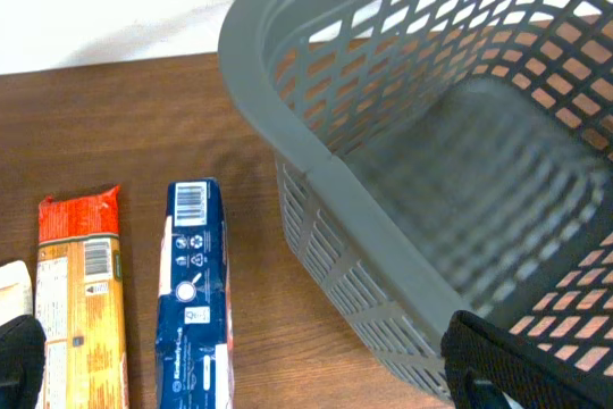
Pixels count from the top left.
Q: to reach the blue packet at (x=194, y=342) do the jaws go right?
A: no
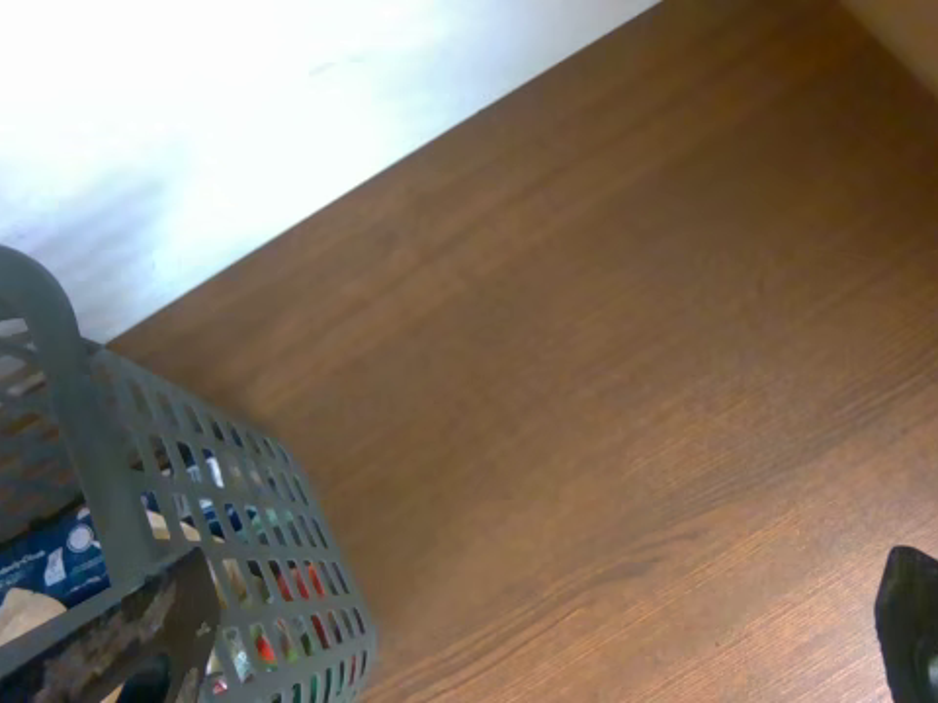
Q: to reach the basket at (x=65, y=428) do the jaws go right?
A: no
